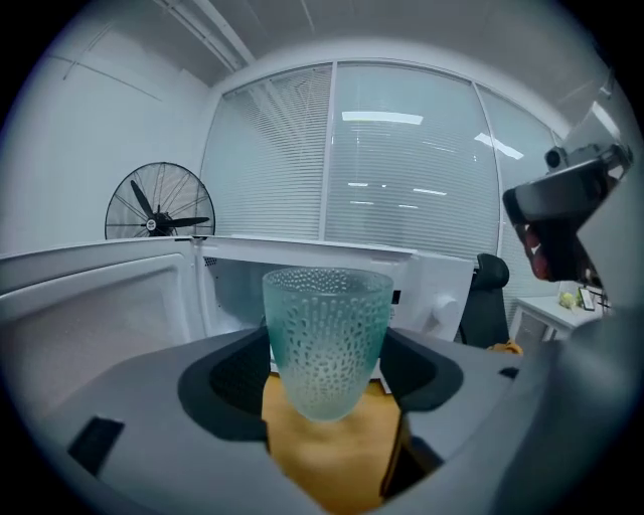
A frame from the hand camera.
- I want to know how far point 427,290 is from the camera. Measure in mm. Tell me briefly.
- Depth: 173 mm.
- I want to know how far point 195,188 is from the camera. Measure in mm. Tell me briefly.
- Depth: 718 mm.
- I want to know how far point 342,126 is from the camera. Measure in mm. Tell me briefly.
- Depth: 722 mm.
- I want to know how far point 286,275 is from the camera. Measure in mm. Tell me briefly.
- Depth: 99 mm.
